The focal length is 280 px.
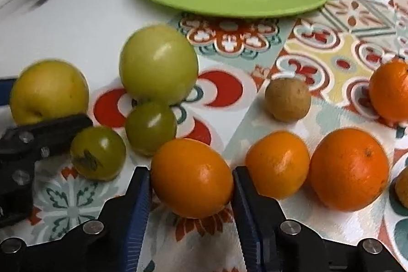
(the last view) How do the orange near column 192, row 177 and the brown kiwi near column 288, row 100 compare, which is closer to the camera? orange
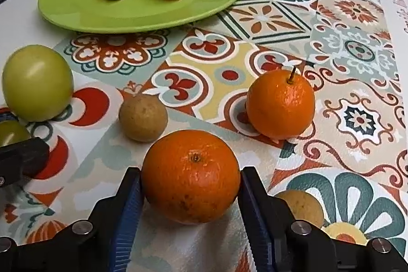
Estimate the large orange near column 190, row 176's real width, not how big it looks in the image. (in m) 0.040
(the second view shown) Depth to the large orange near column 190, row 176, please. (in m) 0.104
